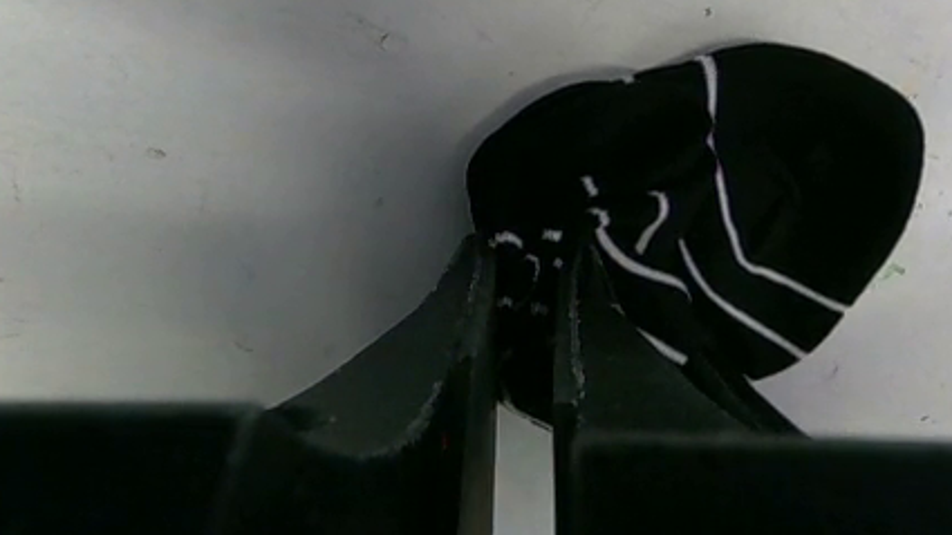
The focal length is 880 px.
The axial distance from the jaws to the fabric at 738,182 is 0.023 meters.
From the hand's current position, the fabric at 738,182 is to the right.
